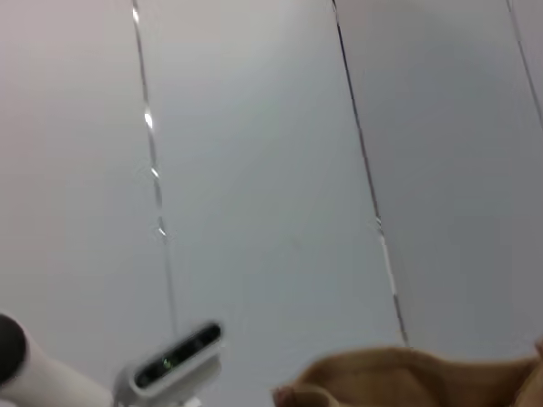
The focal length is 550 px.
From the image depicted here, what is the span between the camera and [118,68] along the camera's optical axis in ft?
3.013

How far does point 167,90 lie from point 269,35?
230 mm

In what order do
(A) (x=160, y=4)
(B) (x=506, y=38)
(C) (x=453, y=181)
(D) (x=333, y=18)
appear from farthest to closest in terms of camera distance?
(D) (x=333, y=18), (A) (x=160, y=4), (C) (x=453, y=181), (B) (x=506, y=38)

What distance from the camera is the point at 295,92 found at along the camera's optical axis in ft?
3.344

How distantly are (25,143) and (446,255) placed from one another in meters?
0.669

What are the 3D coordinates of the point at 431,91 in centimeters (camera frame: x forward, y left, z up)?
(89.4, -26.0, 18.2)

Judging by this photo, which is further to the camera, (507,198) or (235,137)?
(235,137)

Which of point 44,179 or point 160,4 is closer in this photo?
point 44,179

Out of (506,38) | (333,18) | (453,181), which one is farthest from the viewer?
(333,18)

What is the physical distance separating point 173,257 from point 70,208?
0.169 meters

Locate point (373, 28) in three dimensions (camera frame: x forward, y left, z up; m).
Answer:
(1.008, -0.186, 0.320)

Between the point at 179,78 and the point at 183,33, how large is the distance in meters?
0.088

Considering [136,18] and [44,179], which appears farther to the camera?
[136,18]

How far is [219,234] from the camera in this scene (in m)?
0.905

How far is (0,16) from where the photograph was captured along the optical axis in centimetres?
87.3

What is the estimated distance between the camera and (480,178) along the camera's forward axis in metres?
0.807

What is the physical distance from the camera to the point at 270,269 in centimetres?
91.9

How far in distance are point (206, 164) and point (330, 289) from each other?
0.300m

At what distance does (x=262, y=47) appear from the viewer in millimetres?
1020

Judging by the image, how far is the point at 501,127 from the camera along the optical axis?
0.768m

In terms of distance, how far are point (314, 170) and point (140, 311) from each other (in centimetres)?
38.6

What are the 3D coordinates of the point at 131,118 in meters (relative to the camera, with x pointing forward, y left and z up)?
(0.904, 0.227, 0.138)

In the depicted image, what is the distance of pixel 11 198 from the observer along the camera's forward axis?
812 millimetres
